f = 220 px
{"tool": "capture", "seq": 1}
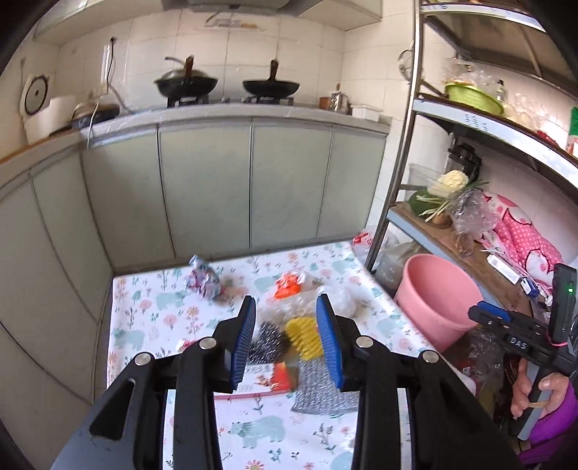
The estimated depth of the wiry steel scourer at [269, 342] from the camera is 26 cm.
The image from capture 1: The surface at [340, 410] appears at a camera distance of 22 cm.
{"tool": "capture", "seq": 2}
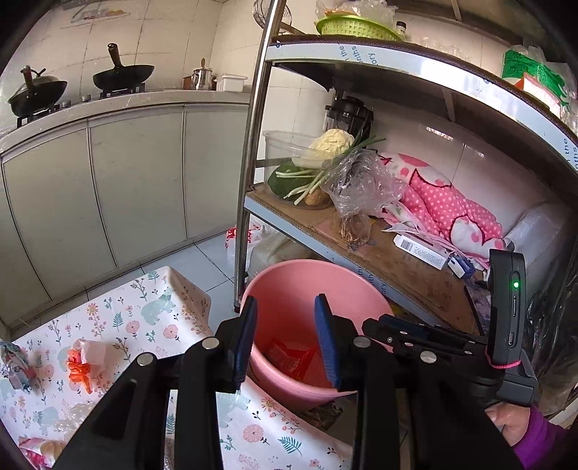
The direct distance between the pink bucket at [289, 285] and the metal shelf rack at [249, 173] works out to 32 cm.
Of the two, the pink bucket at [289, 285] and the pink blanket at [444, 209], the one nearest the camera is the pink bucket.
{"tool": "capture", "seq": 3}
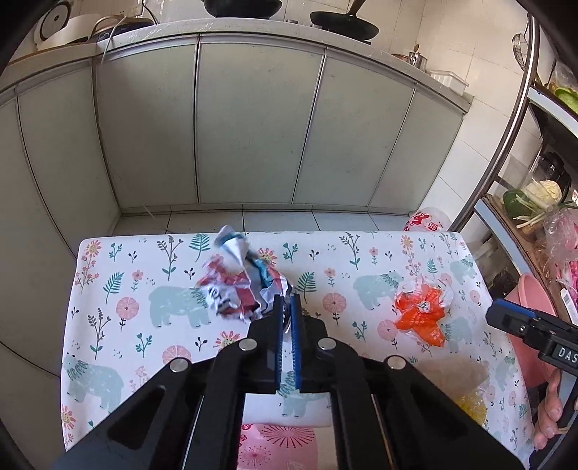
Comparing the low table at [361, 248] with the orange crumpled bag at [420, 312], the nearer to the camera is the orange crumpled bag.
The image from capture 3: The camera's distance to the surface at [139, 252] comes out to 17 cm.
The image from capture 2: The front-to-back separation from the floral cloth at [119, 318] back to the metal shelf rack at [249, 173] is 31 cm.
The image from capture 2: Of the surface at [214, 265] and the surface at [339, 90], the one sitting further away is the surface at [214, 265].
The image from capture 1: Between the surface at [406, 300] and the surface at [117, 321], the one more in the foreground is the surface at [117, 321].
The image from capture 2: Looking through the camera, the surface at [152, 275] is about 31 cm away.
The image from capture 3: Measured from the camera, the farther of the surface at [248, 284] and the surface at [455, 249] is the surface at [455, 249].
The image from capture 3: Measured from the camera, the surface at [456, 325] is 19 cm away.
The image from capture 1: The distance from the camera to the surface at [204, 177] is 88 cm.
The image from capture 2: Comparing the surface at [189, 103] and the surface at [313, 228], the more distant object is the surface at [189, 103].
